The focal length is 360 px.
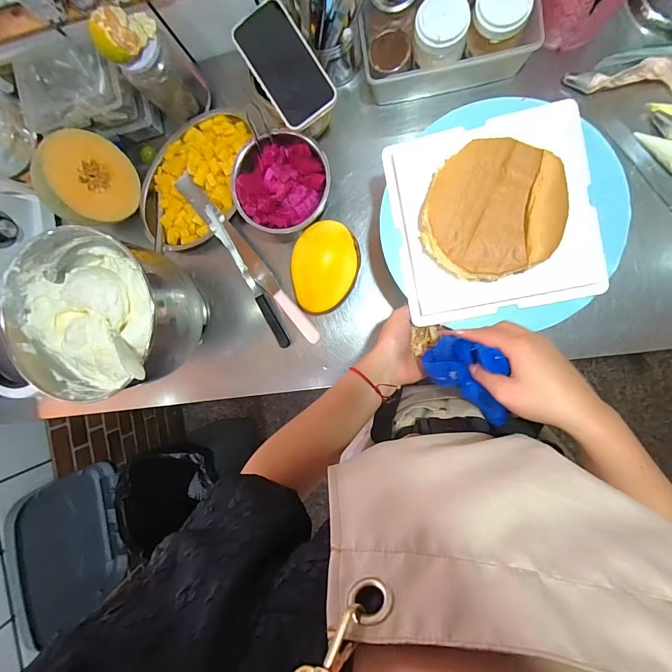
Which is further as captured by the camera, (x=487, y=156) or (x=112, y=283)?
(x=112, y=283)

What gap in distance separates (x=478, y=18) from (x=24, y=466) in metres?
1.241

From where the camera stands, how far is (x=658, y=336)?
1.849 feet

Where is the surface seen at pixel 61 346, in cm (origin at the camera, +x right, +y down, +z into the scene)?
(-40.9, 1.6, 54.2)

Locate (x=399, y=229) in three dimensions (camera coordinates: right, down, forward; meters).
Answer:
(0.084, -0.140, 0.477)

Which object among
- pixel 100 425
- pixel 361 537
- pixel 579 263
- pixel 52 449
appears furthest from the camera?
pixel 100 425

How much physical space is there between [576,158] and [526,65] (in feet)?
0.777

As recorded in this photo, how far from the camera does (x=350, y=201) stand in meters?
0.634

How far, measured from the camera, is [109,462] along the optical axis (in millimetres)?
1081

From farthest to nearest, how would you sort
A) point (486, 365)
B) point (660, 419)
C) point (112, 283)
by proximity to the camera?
point (660, 419), point (112, 283), point (486, 365)

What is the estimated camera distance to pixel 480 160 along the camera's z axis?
0.403 meters

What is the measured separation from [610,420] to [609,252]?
24.1 cm

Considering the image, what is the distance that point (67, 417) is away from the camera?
98.4cm

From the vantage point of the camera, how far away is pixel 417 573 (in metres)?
0.183

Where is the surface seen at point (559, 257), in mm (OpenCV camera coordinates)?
(280, -99, 456)

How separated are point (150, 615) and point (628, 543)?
26.6 cm

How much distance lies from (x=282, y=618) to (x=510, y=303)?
1.377ft

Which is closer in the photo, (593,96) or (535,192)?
(535,192)

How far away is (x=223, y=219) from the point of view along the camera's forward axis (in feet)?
2.045

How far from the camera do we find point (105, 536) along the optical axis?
1026 millimetres

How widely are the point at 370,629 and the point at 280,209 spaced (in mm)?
524

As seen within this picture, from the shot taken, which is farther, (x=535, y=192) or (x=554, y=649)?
(x=535, y=192)

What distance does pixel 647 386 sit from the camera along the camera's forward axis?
4.123 feet
